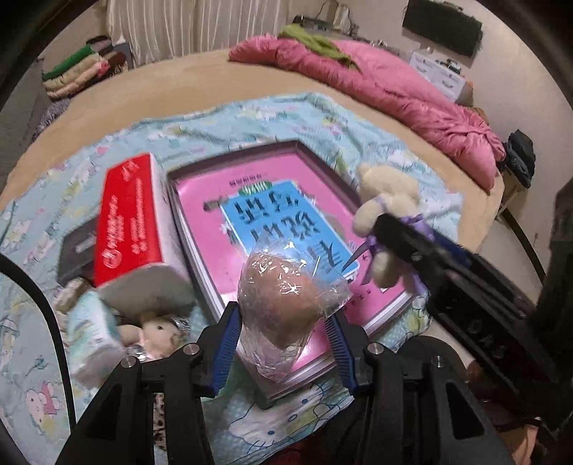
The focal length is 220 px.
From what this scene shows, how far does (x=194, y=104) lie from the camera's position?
454 mm

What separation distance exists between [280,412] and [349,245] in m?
0.208

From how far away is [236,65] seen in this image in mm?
735

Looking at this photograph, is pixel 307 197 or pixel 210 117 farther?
pixel 210 117

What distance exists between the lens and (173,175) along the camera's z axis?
26.6 centimetres

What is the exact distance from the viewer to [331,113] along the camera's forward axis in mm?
470

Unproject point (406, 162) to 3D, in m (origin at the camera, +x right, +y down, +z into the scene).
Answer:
(0.265, -0.191, 0.397)

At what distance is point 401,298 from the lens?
0.776 feet

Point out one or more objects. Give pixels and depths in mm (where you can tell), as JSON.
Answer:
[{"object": "pale green packet", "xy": [93, 336]}, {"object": "teddy bear", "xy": [394, 186], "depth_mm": 136}, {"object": "blue cartoon sheet", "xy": [35, 357]}, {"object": "big pink book", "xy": [257, 215], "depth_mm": 274}, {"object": "black box", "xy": [77, 254]}, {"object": "small plush doll", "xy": [158, 332], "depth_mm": 163}]

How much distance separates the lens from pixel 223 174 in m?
0.302

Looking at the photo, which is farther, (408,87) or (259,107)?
(408,87)

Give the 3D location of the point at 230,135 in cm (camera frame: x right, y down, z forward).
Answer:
(-10.7, -22.5, 38.1)

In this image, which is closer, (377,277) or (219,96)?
(377,277)

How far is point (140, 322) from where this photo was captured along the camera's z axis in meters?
0.171

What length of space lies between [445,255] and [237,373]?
0.192m

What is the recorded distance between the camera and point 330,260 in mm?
253

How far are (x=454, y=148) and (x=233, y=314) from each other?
2.386ft

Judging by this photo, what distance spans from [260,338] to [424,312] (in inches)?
9.68
